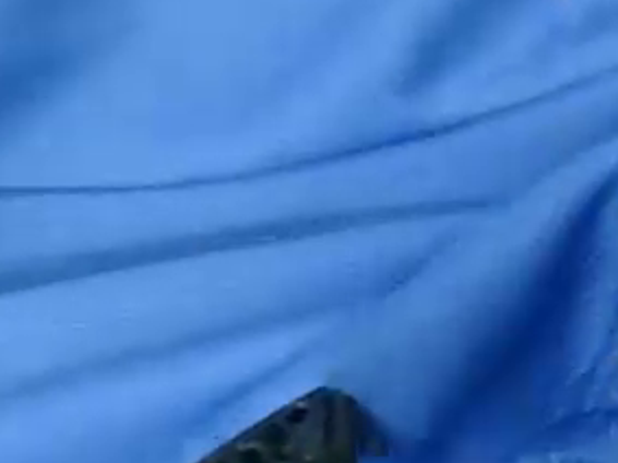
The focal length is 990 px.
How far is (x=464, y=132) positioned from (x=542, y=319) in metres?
0.03

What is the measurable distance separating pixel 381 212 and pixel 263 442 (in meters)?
0.04

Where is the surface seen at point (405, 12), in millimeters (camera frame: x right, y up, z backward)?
(13, 30, -136)

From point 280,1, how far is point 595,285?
0.196 ft

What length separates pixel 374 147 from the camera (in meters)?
0.14

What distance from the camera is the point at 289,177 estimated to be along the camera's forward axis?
0.15 metres

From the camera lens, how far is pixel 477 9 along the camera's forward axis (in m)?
0.13

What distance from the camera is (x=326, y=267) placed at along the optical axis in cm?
14.8

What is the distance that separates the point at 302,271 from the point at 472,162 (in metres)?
0.03

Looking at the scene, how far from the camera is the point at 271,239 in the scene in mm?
152

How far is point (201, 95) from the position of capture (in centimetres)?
15.1

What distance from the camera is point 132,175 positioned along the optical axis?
156 millimetres

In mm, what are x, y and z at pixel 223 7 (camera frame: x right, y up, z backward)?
(-12, 32, -146)

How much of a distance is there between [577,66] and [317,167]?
0.131 ft

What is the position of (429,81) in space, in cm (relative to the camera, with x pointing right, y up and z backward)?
(1.7, 2.1, -13.8)

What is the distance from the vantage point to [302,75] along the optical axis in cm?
14.4

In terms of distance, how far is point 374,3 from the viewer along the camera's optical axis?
0.14 metres
